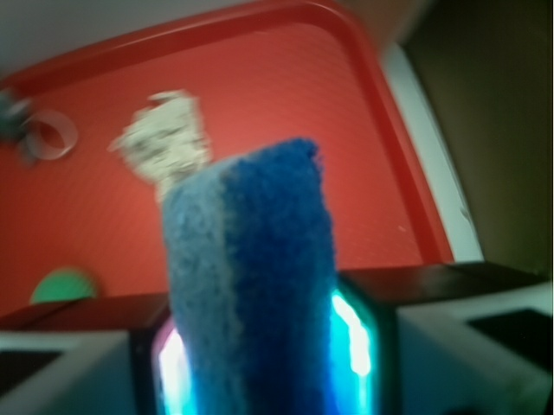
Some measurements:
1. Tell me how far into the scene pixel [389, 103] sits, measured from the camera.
22.2 cm.
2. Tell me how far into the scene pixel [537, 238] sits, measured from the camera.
18.7 cm.
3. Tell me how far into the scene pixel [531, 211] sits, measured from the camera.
18.6 cm.
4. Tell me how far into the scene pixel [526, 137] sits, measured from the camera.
17.3 cm.
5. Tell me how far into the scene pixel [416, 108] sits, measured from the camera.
23.7 cm.
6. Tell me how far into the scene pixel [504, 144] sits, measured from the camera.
19.1 cm.
